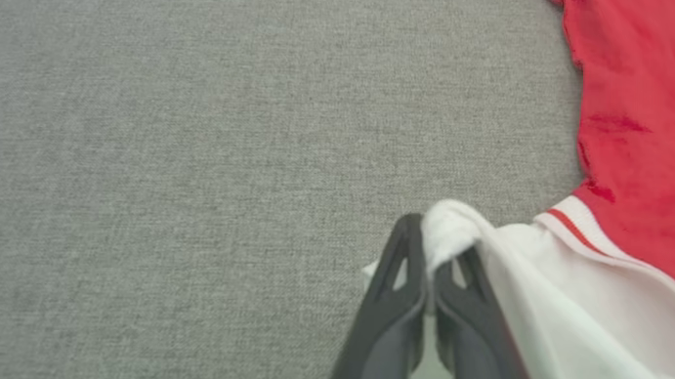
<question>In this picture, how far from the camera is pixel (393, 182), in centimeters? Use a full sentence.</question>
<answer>Along the camera's viewing axis, pixel (393, 182) is 17.5 cm out.</answer>
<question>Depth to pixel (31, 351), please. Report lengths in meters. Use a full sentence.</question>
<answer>In camera coordinates, pixel (31, 351) has a depth of 0.151 m.</answer>
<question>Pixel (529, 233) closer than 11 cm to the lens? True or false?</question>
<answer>False</answer>
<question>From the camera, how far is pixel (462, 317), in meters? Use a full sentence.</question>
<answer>Looking through the camera, pixel (462, 317) is about 0.075 m away.</answer>
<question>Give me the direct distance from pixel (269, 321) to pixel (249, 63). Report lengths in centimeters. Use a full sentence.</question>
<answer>The estimated distance from pixel (249, 63) to pixel (269, 321) is 12.1 cm.</answer>
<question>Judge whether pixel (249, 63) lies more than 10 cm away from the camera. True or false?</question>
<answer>True</answer>
